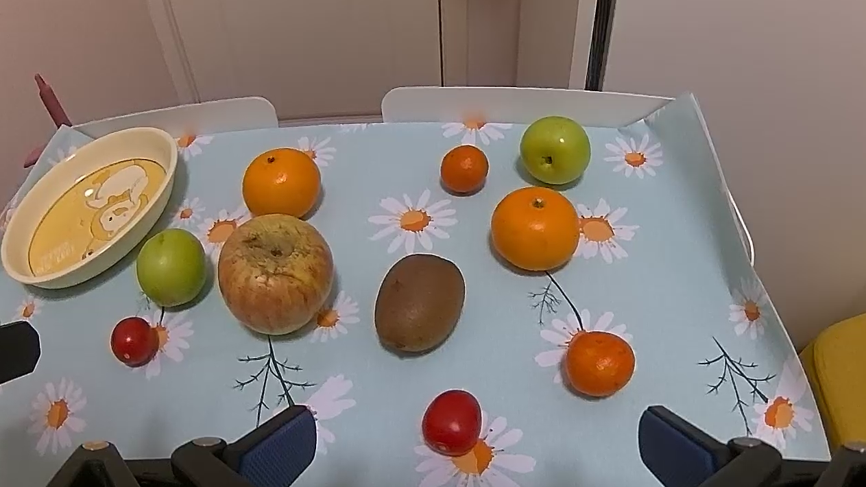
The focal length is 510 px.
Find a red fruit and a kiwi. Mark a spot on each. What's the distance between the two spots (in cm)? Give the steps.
Red fruit: at (454, 417), depth ≈ 25.3 cm
Kiwi: at (419, 299), depth ≈ 28.7 cm
Gap across the image ≈ 6.2 cm
Depth gap = 28.7 − 25.3 = 3.4 cm
Distance = √(gap across the image² + depth gap²) = √(6.2² + 3.4²) = 7.1 cm
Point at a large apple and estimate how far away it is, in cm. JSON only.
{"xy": [275, 268], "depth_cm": 27.0}
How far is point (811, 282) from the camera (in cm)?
74.1
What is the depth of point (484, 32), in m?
1.219
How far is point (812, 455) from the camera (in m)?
0.245
